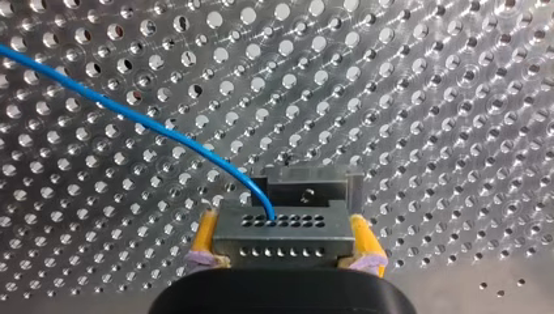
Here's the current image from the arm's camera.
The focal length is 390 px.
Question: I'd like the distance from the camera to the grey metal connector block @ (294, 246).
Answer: 11.5 centimetres.

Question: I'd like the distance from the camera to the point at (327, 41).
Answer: 23.8 centimetres.

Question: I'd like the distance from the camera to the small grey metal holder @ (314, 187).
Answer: 13.7 centimetres.

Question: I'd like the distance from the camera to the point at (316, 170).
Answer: 14.1 centimetres.

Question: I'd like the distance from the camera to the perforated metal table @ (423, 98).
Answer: 25.2 centimetres.

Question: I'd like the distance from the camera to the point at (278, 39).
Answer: 23.8 centimetres.

